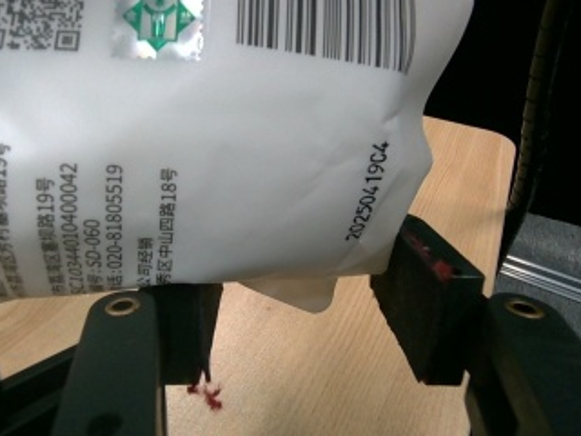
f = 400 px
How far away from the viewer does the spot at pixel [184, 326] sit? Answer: 7.0 cm.
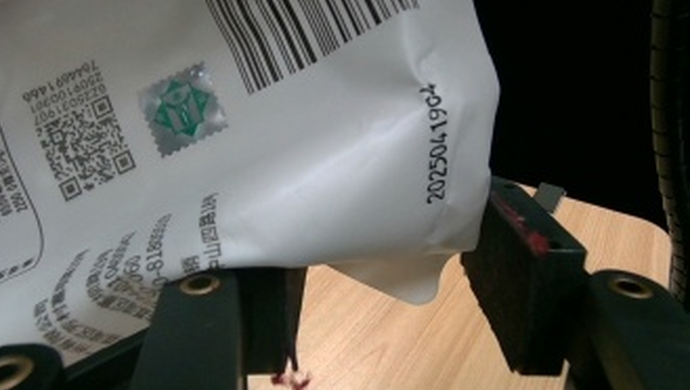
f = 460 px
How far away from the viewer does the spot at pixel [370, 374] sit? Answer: 24.3 cm.
